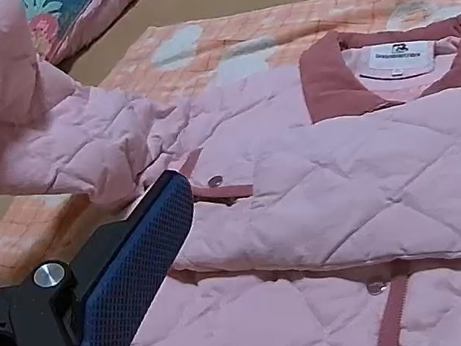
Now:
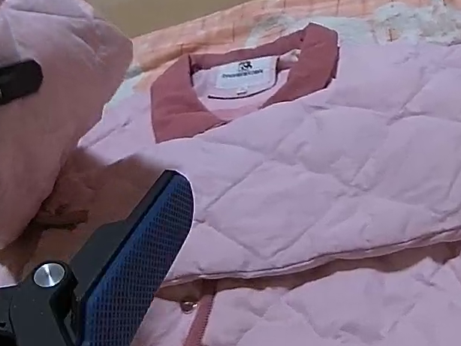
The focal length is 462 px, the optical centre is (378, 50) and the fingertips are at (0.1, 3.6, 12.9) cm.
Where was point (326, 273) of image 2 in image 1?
out of view
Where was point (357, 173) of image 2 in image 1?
out of view
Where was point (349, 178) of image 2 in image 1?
out of view
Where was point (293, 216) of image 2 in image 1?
out of view
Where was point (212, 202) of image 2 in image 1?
[407, 181]
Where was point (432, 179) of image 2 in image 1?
out of view
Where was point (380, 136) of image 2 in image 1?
out of view
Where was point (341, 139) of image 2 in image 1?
out of view
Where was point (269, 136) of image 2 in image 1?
[455, 120]
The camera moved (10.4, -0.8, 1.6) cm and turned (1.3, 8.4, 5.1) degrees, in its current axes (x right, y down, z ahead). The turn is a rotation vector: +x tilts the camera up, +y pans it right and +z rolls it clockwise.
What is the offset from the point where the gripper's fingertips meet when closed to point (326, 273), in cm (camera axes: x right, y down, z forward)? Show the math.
Match in image 1: out of view, so can't triangulate
Depth by eye ≈ 27.9 cm
Right of the camera ≈ -3.4 cm
Down from the camera ≈ 14.8 cm
From the fingertips = (right, down, depth) − fingertips = (-3.4, 14.8, 27.9) − (0.1, 3.6, 12.9) = (-3.5, 11.2, 15.0) cm
Between the fingers? no
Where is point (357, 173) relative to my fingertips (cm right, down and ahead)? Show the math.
Match in image 1: out of view, so can't triangulate
Depth by eye ≈ 32.3 cm
Right of the camera ≈ -1.5 cm
Down from the camera ≈ 8.9 cm
From the fingertips = (right, down, depth) − fingertips = (-1.5, 8.9, 32.3) − (0.1, 3.6, 12.9) = (-1.6, 5.3, 19.4) cm
Between the fingers? no
